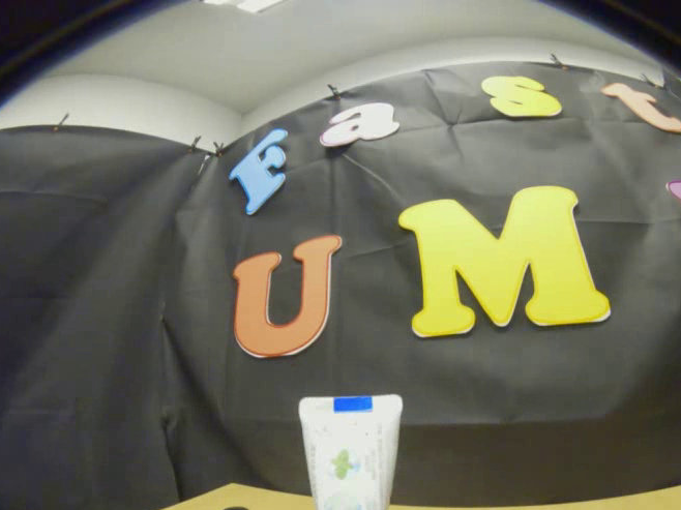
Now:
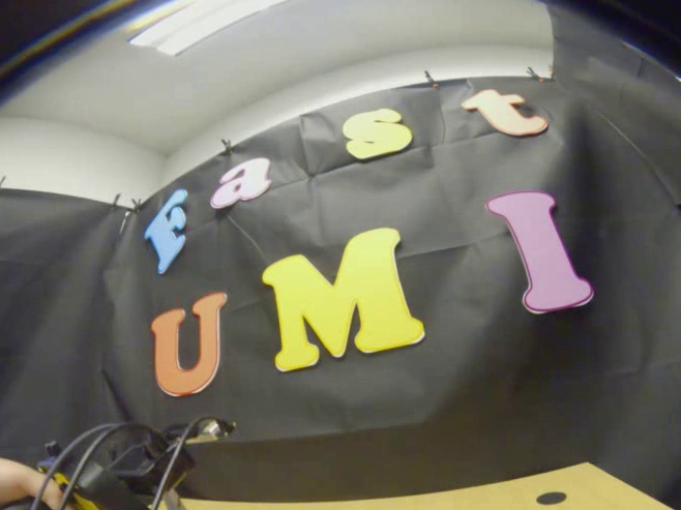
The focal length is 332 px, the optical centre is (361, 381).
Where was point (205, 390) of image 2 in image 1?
[303, 353]
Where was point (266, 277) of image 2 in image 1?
[404, 220]
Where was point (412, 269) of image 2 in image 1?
[590, 237]
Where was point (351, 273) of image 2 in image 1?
[521, 228]
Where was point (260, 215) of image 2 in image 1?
[389, 155]
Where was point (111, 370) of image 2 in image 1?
[174, 321]
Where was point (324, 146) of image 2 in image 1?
[462, 98]
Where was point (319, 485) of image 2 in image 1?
[456, 489]
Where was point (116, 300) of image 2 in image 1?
[189, 242]
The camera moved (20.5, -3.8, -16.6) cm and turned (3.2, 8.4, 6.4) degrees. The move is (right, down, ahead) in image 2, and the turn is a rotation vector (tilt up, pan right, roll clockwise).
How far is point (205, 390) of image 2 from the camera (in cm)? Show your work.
In image 1: (303, 353)
Lens distortion: too large to triangulate
Depth ≈ 83.7 cm
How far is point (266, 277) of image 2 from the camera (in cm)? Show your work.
In image 1: (404, 220)
Lens distortion: too large to triangulate
Depth ≈ 81.7 cm
